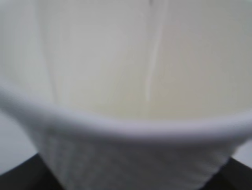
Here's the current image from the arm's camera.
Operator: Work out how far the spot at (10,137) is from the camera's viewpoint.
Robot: About 223 millimetres
